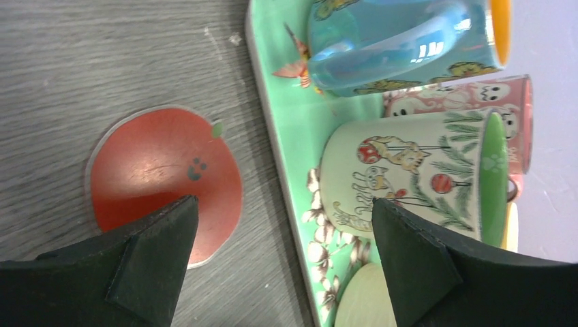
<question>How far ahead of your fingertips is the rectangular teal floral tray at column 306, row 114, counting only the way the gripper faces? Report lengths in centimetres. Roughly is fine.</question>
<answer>Approx. 9 cm.</answer>
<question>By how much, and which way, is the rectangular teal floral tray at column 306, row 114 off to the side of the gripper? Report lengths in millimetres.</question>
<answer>16 mm to the right.</answer>
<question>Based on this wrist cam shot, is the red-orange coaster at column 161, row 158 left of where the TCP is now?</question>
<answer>Yes.</answer>
